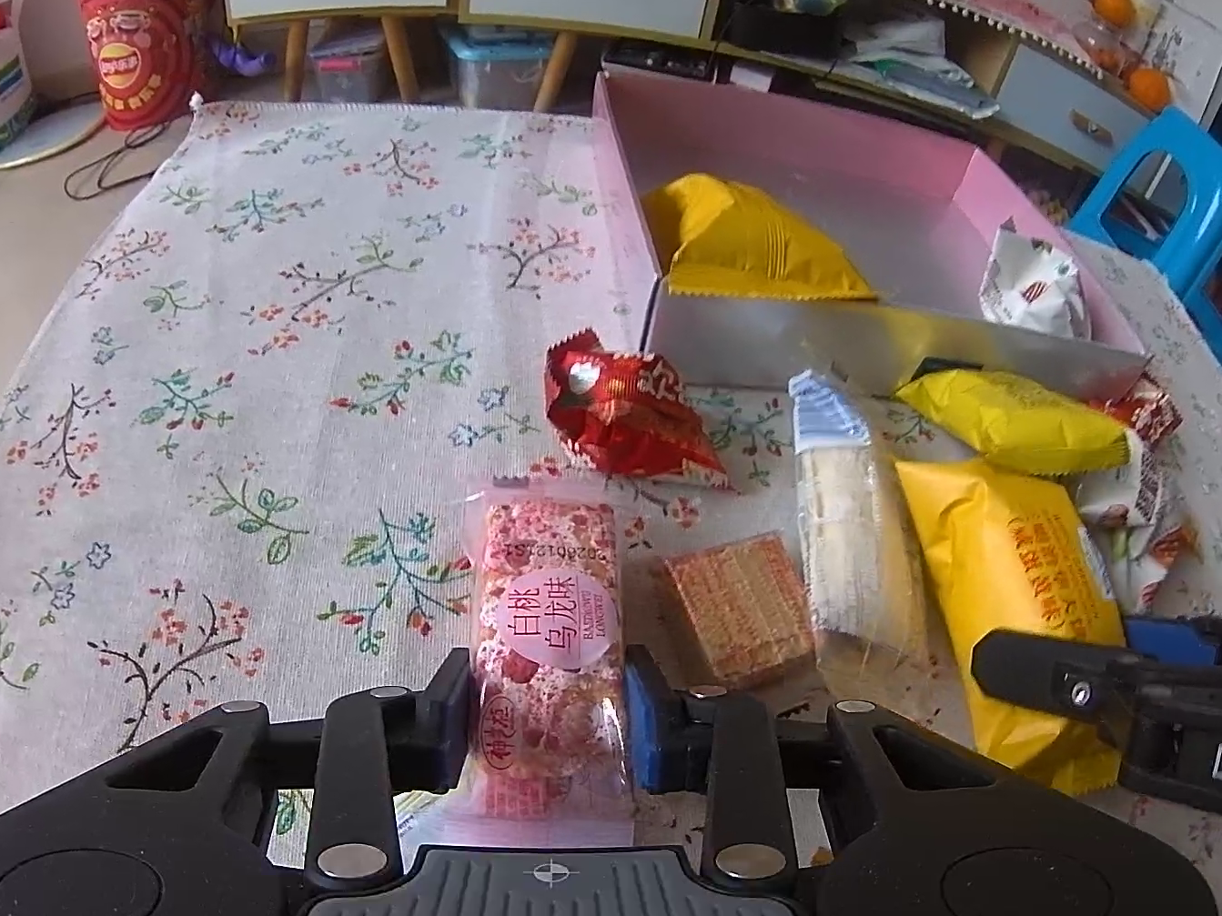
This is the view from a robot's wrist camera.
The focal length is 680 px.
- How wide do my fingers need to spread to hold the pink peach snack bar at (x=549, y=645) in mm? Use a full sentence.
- Edge to edge, the pink peach snack bar at (x=549, y=645) spans 31 mm.
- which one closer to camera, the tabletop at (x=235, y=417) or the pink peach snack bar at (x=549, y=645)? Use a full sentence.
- From the camera's viewpoint, the closer of the tabletop at (x=235, y=417) and the pink peach snack bar at (x=549, y=645) is the pink peach snack bar.
